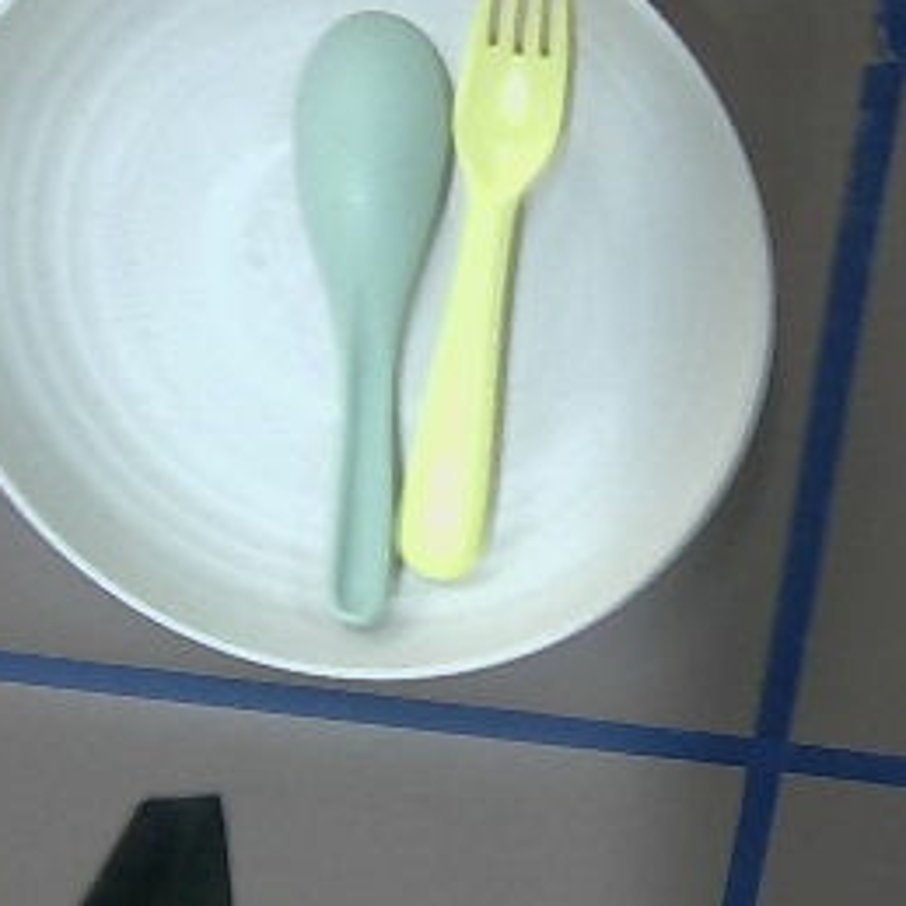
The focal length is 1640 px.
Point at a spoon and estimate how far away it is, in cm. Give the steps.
Pixel: (372, 85)
Endpoints: (374, 12), (374, 620)
Size in the image = 620 - 12 = 608 px
Actual size ≈ 14.9 cm
Depth = focal length * actual size / size in the image = 1640 * 14.9 / 608 = 40.2 cm
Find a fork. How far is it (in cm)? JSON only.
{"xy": [512, 92], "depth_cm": 37.1}
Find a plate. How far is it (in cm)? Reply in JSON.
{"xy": [131, 344], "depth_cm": 40.5}
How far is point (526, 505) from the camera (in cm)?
41.6
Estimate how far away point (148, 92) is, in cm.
38.1
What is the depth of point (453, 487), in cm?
40.6
